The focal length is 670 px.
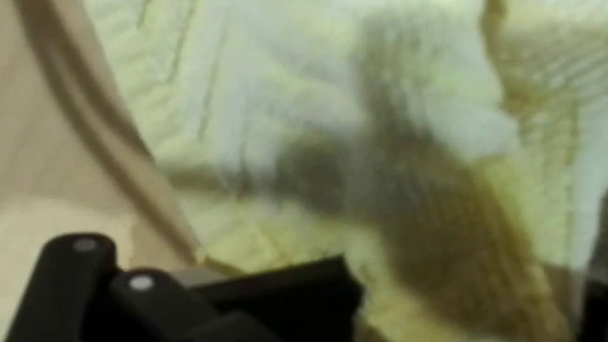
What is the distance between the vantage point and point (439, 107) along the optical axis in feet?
0.387

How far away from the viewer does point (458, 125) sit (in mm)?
118

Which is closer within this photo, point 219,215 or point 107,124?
point 219,215

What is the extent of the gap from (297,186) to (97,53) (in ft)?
0.217

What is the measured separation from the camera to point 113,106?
0.170 m

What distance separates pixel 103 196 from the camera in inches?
7.24

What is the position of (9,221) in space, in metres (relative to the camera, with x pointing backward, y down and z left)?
(-0.193, 0.015, 0.087)

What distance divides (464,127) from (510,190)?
1.3cm

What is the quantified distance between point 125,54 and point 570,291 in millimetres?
97

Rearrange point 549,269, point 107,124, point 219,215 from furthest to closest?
point 107,124, point 219,215, point 549,269

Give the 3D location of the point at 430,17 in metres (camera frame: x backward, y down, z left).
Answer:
(-0.116, -0.026, -0.021)

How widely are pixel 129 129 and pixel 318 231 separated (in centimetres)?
6.5

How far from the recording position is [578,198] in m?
0.119

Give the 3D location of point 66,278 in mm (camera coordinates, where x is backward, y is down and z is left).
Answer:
(-112, 18, 40)

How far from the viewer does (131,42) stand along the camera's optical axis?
141 mm

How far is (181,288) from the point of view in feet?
0.361

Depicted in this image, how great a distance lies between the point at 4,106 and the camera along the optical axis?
17.5 cm

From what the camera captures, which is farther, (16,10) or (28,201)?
(28,201)

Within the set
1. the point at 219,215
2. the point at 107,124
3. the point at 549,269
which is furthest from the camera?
the point at 107,124

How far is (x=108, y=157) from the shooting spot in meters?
0.178

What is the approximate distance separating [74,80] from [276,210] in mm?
68
